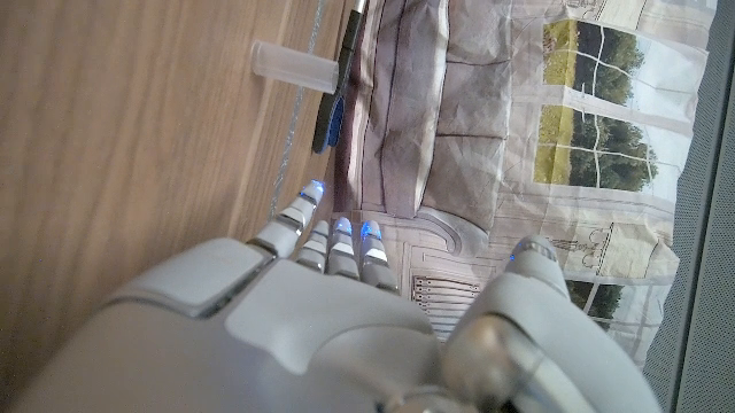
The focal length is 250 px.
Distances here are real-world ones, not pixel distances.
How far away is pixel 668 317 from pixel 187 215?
3.102ft

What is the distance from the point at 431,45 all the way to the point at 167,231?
0.64m

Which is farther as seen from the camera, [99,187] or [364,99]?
[364,99]

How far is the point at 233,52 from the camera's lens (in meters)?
0.17

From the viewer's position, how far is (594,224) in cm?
52.1

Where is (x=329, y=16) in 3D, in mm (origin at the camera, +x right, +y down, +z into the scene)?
(-57, -245, 340)

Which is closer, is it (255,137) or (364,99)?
(255,137)

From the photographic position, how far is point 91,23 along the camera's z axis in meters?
0.09

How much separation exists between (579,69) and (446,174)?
0.34 metres

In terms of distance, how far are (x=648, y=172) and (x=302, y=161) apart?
70.5cm

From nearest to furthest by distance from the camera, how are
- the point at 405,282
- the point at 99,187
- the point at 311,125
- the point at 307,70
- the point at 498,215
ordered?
1. the point at 99,187
2. the point at 307,70
3. the point at 311,125
4. the point at 405,282
5. the point at 498,215

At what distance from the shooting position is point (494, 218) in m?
0.56

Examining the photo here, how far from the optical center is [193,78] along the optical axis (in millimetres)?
137

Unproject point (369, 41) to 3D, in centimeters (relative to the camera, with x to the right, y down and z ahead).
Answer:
(-0.7, -37.4, 59.4)

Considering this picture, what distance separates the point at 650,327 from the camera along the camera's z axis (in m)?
0.57

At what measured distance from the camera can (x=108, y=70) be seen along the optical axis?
0.316 ft

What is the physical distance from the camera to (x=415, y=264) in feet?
1.71
